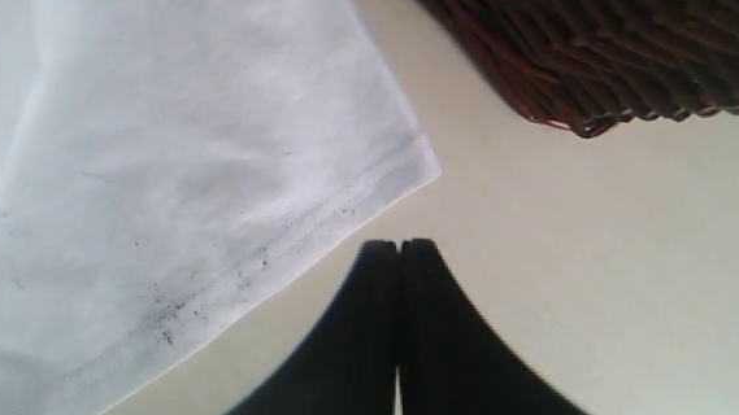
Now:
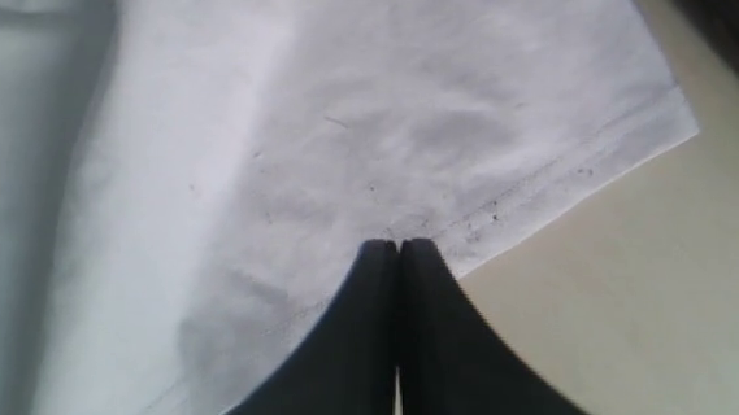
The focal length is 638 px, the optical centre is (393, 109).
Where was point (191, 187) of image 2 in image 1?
out of view
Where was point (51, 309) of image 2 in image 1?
out of view
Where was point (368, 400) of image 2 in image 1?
on the gripper
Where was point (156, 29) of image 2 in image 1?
out of view
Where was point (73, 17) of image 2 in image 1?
out of view
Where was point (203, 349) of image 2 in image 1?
out of view
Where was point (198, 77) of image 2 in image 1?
out of view
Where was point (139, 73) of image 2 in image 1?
out of view
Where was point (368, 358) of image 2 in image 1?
on the gripper
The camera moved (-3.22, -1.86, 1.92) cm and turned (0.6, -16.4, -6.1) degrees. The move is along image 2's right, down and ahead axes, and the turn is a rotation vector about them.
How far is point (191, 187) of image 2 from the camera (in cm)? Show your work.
In image 1: out of view, so can't triangulate
Depth by eye: about 26.9 cm
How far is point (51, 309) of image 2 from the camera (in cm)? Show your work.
In image 1: out of view, so can't triangulate
Depth by eye: about 26.8 cm
